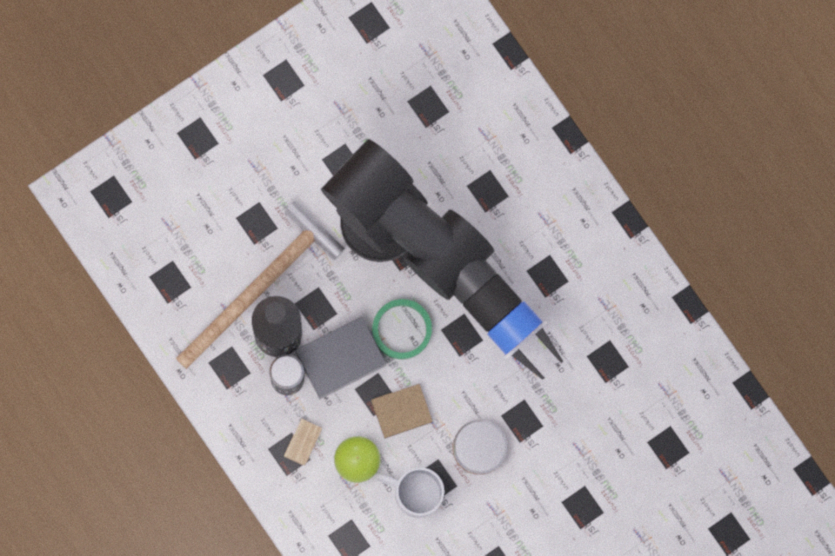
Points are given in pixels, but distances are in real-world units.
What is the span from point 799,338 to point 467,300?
127.0 cm

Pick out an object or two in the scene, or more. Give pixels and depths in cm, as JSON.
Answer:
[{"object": "box", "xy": [402, 411], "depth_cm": 473.0}, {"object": "can", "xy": [479, 446], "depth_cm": 471.6}]

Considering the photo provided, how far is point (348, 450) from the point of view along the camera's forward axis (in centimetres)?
468.0

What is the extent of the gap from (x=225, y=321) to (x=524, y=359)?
47.4 centimetres

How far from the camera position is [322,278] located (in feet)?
15.671

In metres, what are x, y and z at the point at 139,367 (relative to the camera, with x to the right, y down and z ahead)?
(-0.523, 0.169, 5.689)

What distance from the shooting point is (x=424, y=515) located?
467.2 cm

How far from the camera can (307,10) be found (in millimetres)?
4829

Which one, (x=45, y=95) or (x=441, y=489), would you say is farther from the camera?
(x=45, y=95)

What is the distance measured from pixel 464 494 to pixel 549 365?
24.4cm

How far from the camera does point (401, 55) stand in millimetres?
4825

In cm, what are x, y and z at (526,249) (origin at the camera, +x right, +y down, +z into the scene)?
(17.3, -4.5, 479.2)

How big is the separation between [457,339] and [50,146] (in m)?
1.275

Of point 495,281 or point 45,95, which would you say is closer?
point 495,281

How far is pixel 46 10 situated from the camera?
5767 millimetres

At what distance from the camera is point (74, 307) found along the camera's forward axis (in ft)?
18.697

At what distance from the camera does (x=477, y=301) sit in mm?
4635
